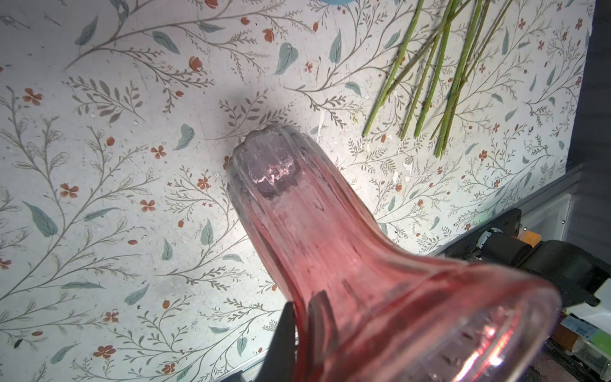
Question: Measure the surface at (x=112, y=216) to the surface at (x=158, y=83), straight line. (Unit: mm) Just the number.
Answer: 133

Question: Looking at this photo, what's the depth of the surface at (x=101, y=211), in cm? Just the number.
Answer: 21.3

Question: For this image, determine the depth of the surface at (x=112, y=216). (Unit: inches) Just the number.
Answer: 8.5

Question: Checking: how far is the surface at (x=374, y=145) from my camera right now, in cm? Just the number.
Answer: 29.7

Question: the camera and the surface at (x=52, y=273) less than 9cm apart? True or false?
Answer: False

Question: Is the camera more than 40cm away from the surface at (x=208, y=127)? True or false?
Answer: False

